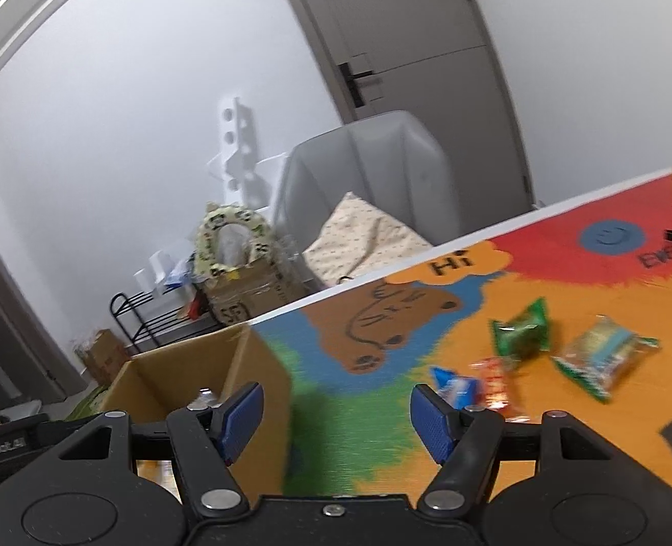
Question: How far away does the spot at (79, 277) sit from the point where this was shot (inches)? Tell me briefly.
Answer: The depth of the spot at (79, 277) is 83.5 in.

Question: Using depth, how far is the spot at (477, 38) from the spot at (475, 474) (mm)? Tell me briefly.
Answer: Between the spot at (477, 38) and the spot at (475, 474), the distance is 2073 mm.

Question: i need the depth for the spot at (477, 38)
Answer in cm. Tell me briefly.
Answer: The z-distance from the camera to the spot at (477, 38) is 157.5 cm.

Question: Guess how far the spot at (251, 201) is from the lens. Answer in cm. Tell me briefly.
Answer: The spot at (251, 201) is at a depth of 185.9 cm.

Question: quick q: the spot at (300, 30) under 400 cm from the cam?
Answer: Yes

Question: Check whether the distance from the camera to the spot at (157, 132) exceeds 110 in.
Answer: No

